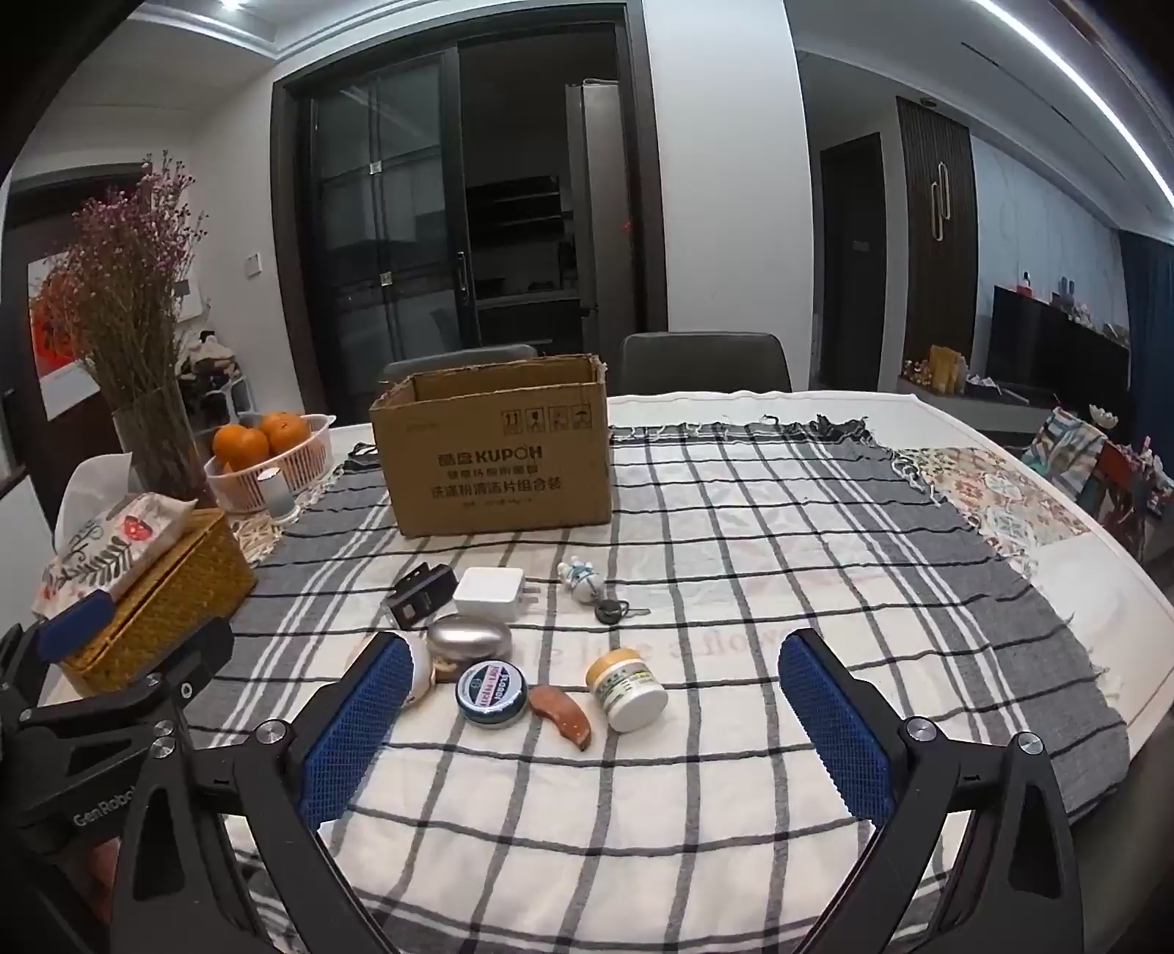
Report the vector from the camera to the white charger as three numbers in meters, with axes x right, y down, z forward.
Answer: (-0.087, 0.070, 0.357)
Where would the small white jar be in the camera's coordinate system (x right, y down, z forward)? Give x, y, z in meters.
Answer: (0.016, 0.103, 0.253)
